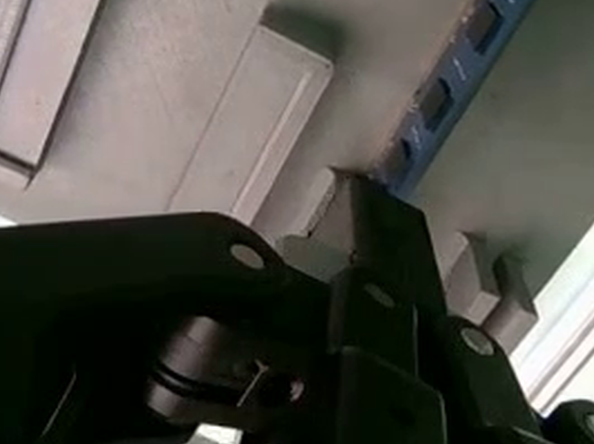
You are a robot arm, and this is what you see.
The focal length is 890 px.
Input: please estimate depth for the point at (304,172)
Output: 202 millimetres
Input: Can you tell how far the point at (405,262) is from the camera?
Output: 138 millimetres
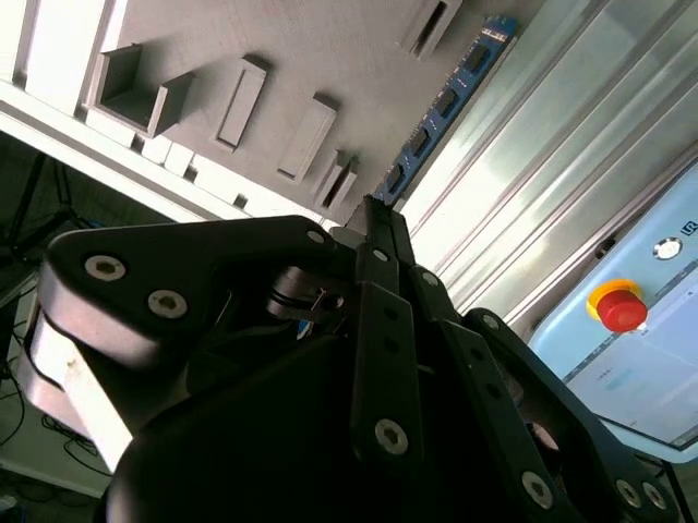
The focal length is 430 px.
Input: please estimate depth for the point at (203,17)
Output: 248 millimetres
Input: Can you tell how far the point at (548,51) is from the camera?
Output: 255 millimetres
